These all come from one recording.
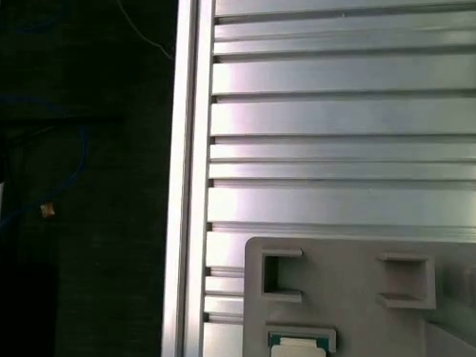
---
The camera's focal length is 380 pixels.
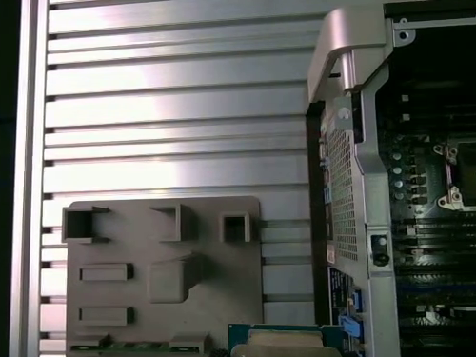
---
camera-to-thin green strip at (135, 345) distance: 39 cm.
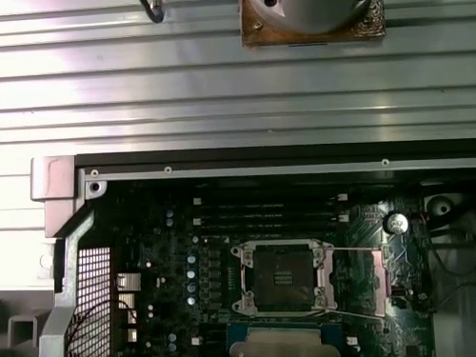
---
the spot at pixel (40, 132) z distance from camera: 43 cm.
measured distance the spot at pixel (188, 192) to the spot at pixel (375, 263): 19 cm.
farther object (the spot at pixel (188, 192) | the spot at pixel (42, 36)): The spot at pixel (42, 36).
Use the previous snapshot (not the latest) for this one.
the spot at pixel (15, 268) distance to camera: 42 cm.
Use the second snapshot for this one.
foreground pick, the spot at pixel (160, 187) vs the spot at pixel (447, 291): The spot at pixel (447, 291).
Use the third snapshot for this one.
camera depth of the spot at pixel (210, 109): 42 cm.
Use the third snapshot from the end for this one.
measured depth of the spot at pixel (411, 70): 33 cm.
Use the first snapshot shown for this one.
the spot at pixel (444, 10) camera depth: 34 cm.
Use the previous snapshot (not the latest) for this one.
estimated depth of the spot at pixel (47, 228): 43 cm.
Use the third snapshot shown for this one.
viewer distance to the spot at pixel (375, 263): 32 cm.
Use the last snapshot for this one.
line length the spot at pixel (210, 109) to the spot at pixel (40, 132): 20 cm.
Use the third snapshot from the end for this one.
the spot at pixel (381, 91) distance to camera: 33 cm.
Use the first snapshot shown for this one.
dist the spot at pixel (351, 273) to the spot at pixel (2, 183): 126 cm.
